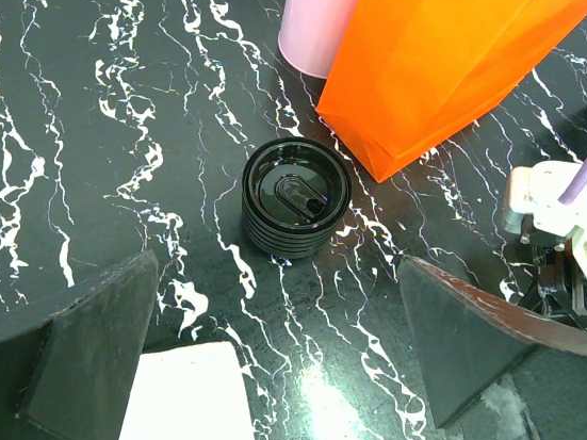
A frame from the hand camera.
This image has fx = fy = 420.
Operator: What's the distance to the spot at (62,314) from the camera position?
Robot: 0.086 m.
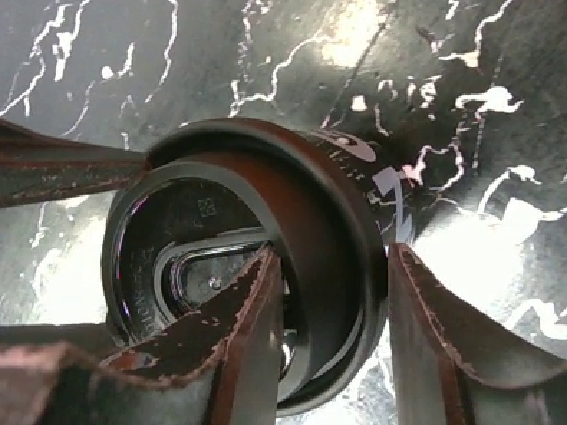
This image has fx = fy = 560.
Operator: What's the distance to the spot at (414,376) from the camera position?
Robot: 0.087 m.
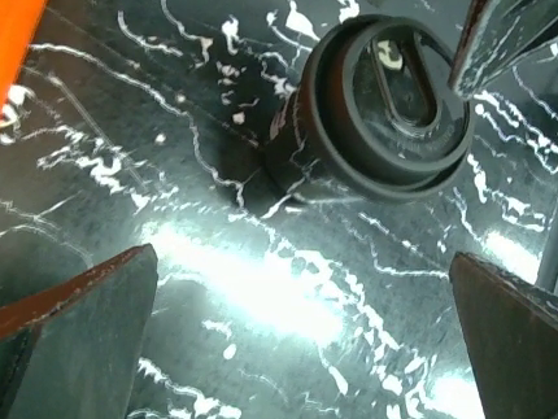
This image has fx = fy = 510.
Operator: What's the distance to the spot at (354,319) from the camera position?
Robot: 0.319 m.
